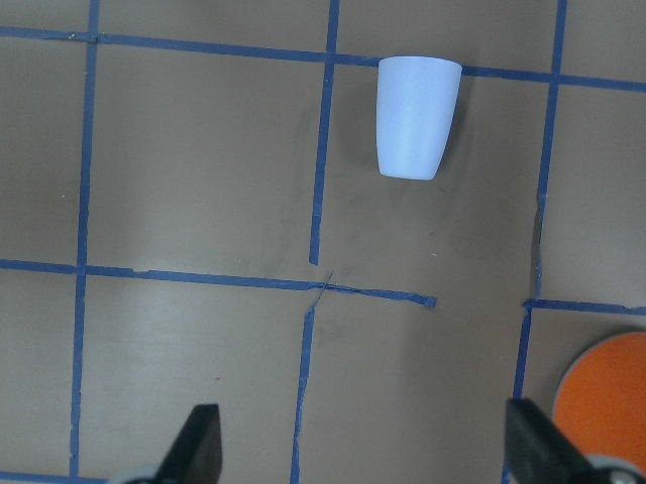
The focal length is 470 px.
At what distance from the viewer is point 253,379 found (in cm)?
50.9

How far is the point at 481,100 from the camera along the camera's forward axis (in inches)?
19.45

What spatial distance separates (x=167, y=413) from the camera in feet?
1.672

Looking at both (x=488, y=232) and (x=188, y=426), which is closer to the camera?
(x=188, y=426)

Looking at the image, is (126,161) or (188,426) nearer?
(188,426)

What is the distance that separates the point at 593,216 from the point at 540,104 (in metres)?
0.133

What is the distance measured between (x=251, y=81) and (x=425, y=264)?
0.266 metres

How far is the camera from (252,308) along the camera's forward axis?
0.503 metres

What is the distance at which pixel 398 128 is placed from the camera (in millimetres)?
433

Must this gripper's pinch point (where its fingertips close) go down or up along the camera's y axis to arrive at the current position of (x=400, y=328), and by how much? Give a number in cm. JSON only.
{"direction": "down", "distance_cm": 3.4}

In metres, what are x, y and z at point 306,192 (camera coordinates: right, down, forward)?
(-0.019, -0.055, 0.496)

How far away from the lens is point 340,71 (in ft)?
1.600

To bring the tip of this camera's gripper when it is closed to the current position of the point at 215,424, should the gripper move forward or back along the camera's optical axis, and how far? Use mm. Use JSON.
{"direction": "back", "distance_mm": 21}

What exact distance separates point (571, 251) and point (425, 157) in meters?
0.208

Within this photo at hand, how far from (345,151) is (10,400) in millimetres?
450

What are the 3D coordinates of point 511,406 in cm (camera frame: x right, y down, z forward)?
(5.7, 4.9, 14.2)

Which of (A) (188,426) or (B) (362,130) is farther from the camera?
(B) (362,130)

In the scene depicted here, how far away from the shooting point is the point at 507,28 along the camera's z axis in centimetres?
48.8

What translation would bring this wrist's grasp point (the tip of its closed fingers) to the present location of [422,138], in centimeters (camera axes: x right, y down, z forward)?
(7.8, -15.5, 27.1)

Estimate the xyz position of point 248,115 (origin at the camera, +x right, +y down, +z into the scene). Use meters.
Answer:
(-0.079, -0.134, 0.488)

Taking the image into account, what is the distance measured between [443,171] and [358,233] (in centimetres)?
11.1

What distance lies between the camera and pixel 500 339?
513mm

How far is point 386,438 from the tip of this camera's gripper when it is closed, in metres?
0.395

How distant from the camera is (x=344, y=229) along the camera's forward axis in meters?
0.500

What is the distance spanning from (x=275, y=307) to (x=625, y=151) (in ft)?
1.349
